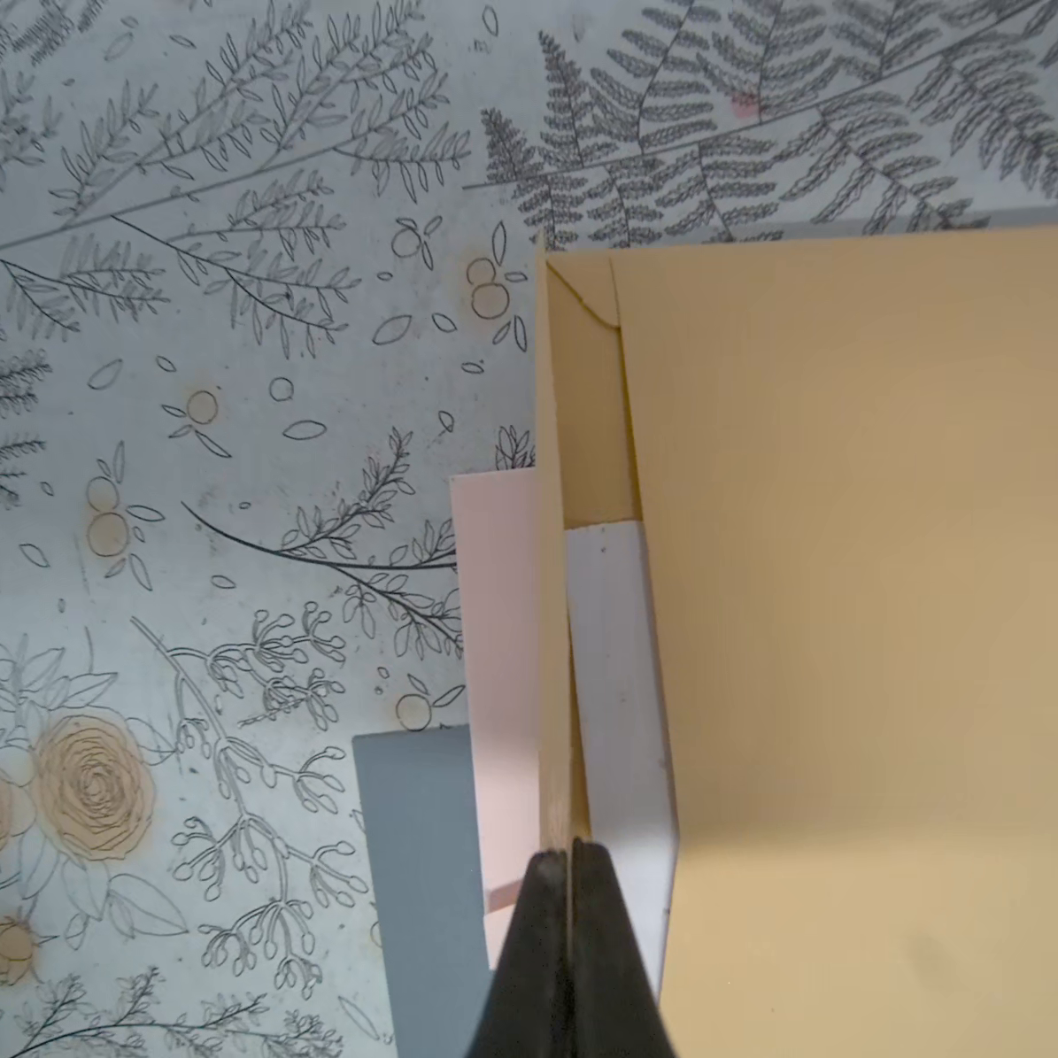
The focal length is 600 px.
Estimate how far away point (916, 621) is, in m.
0.117
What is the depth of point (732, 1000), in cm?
12.4
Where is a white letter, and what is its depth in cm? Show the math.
Pixel: (619, 682)
Opposite edges: (584, 765), (669, 755)
Span in pixels = √((669 − 584)² + (765 − 755)²) = 86 px
Real span ≈ 1.8 cm
Depth = focal length × real span / span in pixels = 600 × 1.8 / 86 = 12.6 cm
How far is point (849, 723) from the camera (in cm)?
11.9
